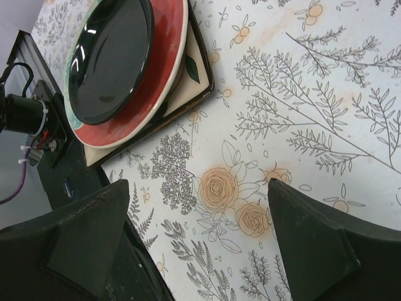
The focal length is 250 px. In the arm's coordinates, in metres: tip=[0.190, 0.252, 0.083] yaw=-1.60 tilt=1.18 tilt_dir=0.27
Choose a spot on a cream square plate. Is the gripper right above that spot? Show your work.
Cream square plate: pixel (195, 71)
Where the gripper would land: (248, 190)
Offset right in the image: about -0.040 m
Offset up in the image: about 0.112 m
Image right, in the arm's axes = (cos(yaw), sin(yaw)) = (cos(-1.60), sin(-1.60)) = (-0.029, -1.000)
Image up, in the arm's axes = (-sin(yaw), cos(yaw)) = (1.000, -0.029)
Move = offset right * image right + offset up * image up = -0.040 * (-0.029, -1.000) + 0.112 * (1.000, -0.029) = (0.113, 0.037) m
New position = tip + move = (0.190, 0.252) + (0.113, 0.037) = (0.303, 0.289) m
Distance to move = sqrt(0.113^2 + 0.037^2) = 0.119 m
Lined up (within 0.02 m)? 0.119 >= 0.02, so no
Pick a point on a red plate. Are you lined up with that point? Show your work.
Red plate: pixel (159, 82)
Where the gripper would land: (248, 190)
Offset right in the image: about -0.073 m
Offset up in the image: about 0.105 m
Image right, in the arm's axes = (cos(yaw), sin(yaw)) = (cos(-1.60), sin(-1.60)) = (-0.029, -1.000)
Image up, in the arm's axes = (-sin(yaw), cos(yaw)) = (1.000, -0.029)
Move = offset right * image right + offset up * image up = -0.073 * (-0.029, -1.000) + 0.105 * (1.000, -0.029) = (0.107, 0.070) m
New position = tip + move = (0.190, 0.252) + (0.107, 0.070) = (0.297, 0.322) m
Distance to move = sqrt(0.107^2 + 0.070^2) = 0.128 m
Lined up (within 0.02 m)? 0.128 >= 0.02, so no
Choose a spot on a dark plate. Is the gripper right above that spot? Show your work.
Dark plate: pixel (110, 56)
Where the gripper would land: (248, 190)
Offset right in the image: about -0.137 m
Offset up in the image: about 0.150 m
Image right, in the arm's axes = (cos(yaw), sin(yaw)) = (cos(-1.60), sin(-1.60)) = (-0.029, -1.000)
Image up, in the arm's axes = (-sin(yaw), cos(yaw)) = (1.000, -0.029)
Move = offset right * image right + offset up * image up = -0.137 * (-0.029, -1.000) + 0.150 * (1.000, -0.029) = (0.154, 0.133) m
New position = tip + move = (0.190, 0.252) + (0.154, 0.133) = (0.344, 0.385) m
Distance to move = sqrt(0.154^2 + 0.133^2) = 0.203 m
Lined up (within 0.02 m)? 0.203 >= 0.02, so no
